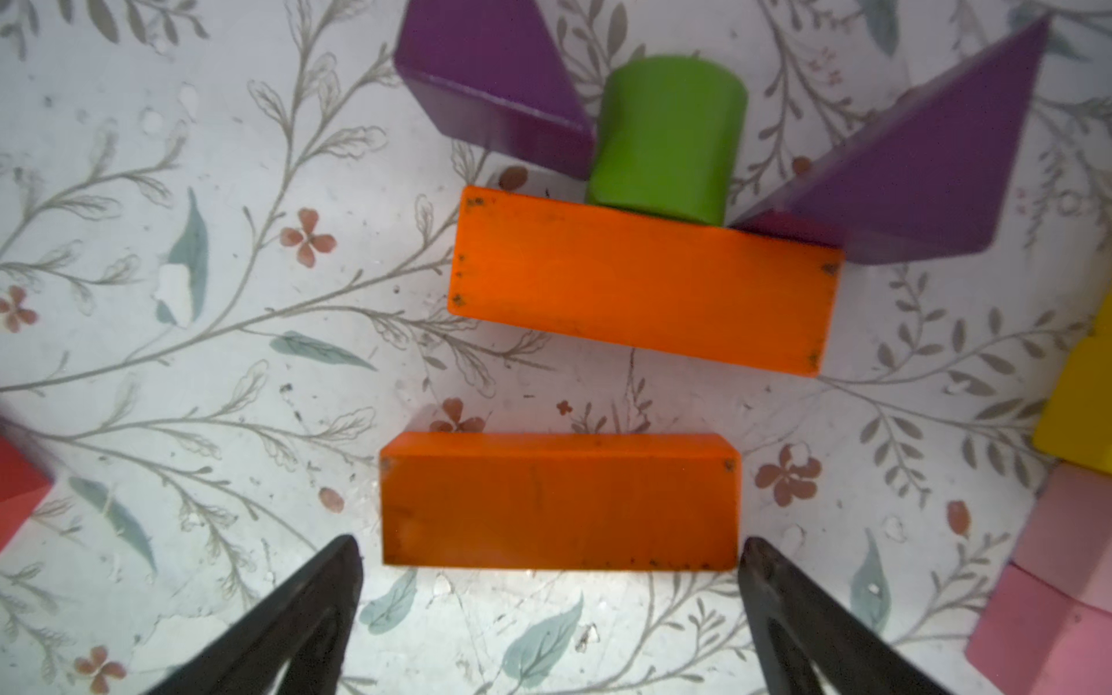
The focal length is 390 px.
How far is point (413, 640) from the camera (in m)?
0.115
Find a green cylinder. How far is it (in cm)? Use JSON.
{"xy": [673, 99], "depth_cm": 8.5}
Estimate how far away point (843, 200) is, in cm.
7.4
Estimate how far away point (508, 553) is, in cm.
9.6
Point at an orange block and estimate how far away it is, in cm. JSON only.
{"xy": [488, 500], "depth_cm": 9.5}
